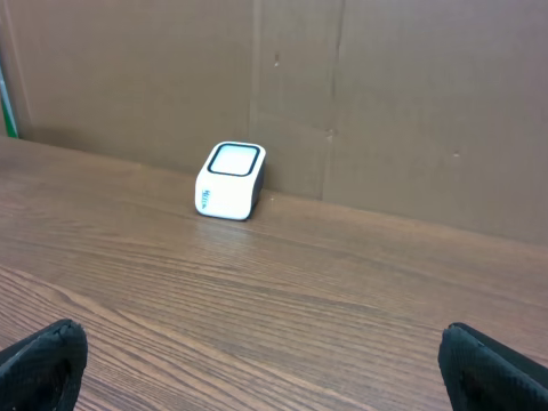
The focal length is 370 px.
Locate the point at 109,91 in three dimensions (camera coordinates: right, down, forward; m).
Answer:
(-0.350, -0.241, 0.772)

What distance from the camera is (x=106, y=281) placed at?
0.413 m

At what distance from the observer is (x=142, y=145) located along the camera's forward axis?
30.91 inches

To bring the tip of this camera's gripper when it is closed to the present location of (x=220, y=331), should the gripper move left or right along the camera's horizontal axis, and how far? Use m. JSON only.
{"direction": "left", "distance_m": 0.049}

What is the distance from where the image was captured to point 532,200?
0.531 metres

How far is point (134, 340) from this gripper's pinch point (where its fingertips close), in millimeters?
287

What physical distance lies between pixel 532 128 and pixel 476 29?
152 millimetres

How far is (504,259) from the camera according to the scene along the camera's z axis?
0.504 m

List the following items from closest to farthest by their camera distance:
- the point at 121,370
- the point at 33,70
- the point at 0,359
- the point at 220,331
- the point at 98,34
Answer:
the point at 0,359, the point at 121,370, the point at 220,331, the point at 98,34, the point at 33,70

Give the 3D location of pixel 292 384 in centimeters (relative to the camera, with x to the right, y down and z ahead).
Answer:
(1.5, 14.7, 30.5)

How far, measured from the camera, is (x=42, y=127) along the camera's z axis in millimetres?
897

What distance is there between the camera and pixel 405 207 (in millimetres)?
606

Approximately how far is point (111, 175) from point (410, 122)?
1.793 feet

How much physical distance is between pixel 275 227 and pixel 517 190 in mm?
351

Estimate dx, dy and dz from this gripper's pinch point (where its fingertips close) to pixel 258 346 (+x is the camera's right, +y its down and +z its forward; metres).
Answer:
(-0.012, 0.095, 0.246)

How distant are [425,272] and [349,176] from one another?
21.5cm

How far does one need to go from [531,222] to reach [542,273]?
0.093 meters

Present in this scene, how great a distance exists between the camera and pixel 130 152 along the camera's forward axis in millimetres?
808

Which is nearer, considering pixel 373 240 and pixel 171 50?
pixel 373 240

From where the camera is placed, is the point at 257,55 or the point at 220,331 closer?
the point at 220,331

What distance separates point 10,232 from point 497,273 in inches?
25.49

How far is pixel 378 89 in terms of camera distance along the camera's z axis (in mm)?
558

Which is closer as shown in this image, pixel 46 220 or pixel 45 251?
pixel 45 251

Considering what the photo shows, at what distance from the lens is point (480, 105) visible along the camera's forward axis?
51.4cm

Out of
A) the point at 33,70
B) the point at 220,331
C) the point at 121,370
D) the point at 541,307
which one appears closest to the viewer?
the point at 121,370

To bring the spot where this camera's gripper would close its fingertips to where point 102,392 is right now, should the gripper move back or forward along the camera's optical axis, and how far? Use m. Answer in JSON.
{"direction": "forward", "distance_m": 0.191}

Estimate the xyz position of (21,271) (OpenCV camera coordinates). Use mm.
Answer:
(-293, 76, 419)
